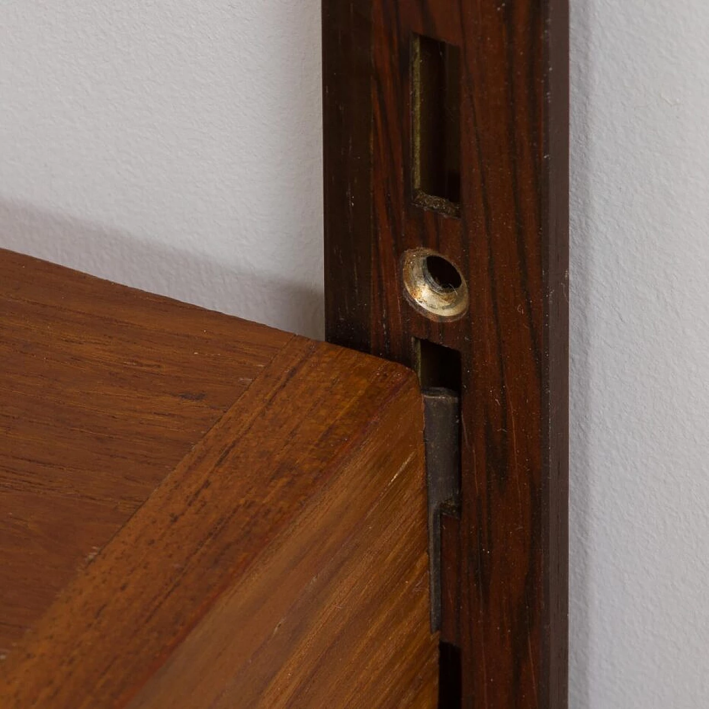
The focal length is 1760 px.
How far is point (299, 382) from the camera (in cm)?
22.8
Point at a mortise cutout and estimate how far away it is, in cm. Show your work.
Pixel: (437, 124)
Edge pixels: (432, 39), (438, 210)
Apparent size = sqrt((438 - 432)^2 + (210 - 39)^2) = 171 px
True size: about 2.2 cm
Depth = focal length * true size / apparent size = 1760 * 2.2 / 171 = 22.6 cm
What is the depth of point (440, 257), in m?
0.229
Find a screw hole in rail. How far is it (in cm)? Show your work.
Pixel: (434, 285)
Edge pixels: (405, 252), (460, 317)
Apparent size = sqrt((460 - 405)^2 + (317 - 252)^2) = 85 px
True size: about 1.1 cm
Depth = focal length * true size / apparent size = 1760 * 1.1 / 85 = 22.8 cm
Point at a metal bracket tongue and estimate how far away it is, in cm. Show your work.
Pixel: (440, 478)
Edge pixels: (435, 630), (442, 387)
Apparent size = sqrt((442 - 435)^2 + (630 - 387)^2) = 243 px
True size: about 3.2 cm
Depth = focal length * true size / apparent size = 1760 * 3.2 / 243 = 23.2 cm
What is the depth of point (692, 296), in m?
0.227
